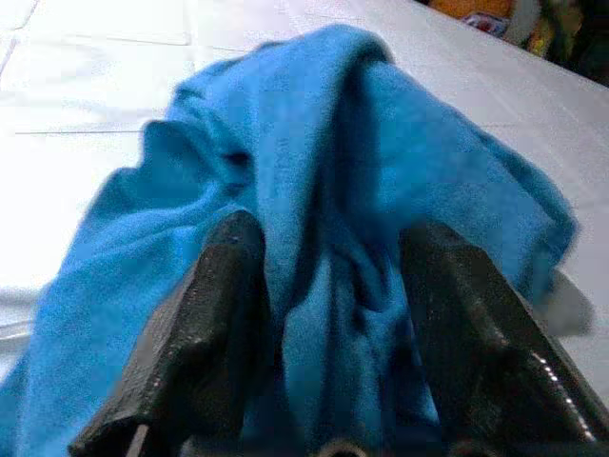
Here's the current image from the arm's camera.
farthest of the pale table located at (87,67) and the blue cloth located at (324,190) = pale table
excess range of pixel (57,21) relative to pixel (281,433) (meters) = 0.196
point-to-point distance the pale table located at (87,67)–the blue cloth located at (324,190) (meters) = 0.226
pixel (322,225) z distance from camera (meters) = 0.093
pixel (261,171) distance from viewpoint (meters) = 0.096
pixel (273,197) range from camera (meters) = 0.089
